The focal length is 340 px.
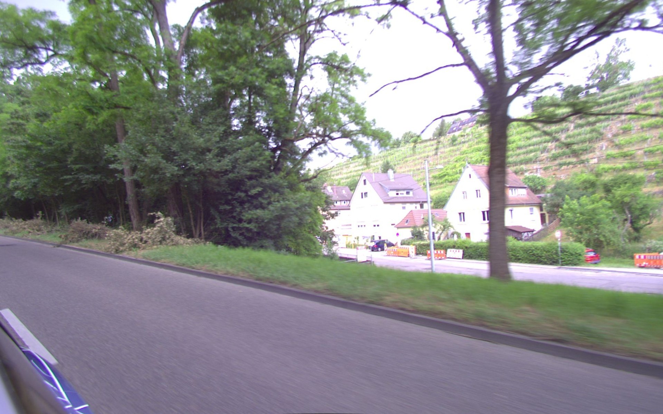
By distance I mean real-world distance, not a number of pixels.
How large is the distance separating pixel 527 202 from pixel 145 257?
4514cm

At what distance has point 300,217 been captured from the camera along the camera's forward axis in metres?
15.5

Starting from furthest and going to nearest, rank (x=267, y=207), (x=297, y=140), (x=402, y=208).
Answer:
(x=402, y=208) → (x=297, y=140) → (x=267, y=207)

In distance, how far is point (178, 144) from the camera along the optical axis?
39.7 ft

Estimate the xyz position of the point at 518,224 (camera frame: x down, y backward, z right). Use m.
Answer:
(2.25, -42.32, 23.56)

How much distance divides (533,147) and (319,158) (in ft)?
210

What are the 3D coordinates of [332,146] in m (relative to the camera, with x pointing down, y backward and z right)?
(-2.29, -13.66, 0.22)

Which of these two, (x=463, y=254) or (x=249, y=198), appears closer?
(x=249, y=198)

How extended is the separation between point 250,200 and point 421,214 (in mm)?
44108

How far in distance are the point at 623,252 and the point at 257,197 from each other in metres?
33.8

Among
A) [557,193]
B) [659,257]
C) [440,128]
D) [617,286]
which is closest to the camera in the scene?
[440,128]

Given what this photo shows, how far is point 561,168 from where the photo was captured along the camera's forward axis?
5885cm

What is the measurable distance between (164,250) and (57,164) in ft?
44.4

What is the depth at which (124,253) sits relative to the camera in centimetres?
1127

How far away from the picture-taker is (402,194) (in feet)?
203

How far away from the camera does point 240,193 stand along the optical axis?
1365 cm

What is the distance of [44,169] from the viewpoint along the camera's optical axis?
18.8 meters

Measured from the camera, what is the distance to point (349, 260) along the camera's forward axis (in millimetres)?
39444

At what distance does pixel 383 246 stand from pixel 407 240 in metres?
7.02

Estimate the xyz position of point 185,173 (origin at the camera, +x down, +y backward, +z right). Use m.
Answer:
(-1.19, -13.17, -5.36)

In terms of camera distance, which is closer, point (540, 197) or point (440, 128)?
point (440, 128)

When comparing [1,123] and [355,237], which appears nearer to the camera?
[1,123]

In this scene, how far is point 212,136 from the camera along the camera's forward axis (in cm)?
1299
